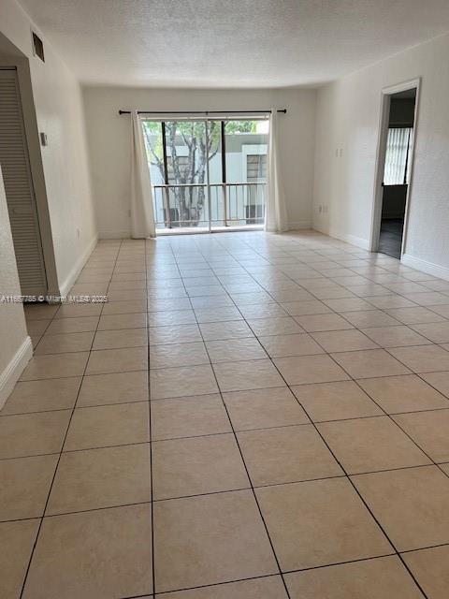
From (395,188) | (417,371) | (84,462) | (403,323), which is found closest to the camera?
(84,462)

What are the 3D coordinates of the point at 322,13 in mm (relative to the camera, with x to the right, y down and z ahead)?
(778, -2274, 3527)

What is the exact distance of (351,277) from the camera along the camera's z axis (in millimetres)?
4633

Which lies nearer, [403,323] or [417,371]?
[417,371]

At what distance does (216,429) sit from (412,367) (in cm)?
129

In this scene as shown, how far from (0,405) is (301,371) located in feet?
5.33

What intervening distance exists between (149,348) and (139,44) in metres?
3.12

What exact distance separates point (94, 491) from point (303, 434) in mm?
912

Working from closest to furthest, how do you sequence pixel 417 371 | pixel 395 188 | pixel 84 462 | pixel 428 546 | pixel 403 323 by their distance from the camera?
pixel 428 546
pixel 84 462
pixel 417 371
pixel 403 323
pixel 395 188

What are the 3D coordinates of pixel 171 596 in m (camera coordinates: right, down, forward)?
(-0.15, 0.85, 1.26)

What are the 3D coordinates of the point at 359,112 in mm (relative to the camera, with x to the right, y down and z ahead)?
(1798, -2483, 5898)

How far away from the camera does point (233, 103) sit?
717 cm

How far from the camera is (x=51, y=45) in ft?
14.1

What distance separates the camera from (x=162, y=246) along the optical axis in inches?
263

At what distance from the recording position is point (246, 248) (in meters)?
6.35

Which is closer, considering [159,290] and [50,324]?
[50,324]

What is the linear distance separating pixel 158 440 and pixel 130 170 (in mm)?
5993

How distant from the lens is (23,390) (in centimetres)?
244

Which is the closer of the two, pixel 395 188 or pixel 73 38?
pixel 73 38

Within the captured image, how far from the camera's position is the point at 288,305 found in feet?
12.4

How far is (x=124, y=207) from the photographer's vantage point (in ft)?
24.1

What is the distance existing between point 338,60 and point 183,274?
310 centimetres

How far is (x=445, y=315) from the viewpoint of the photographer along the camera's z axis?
345 centimetres
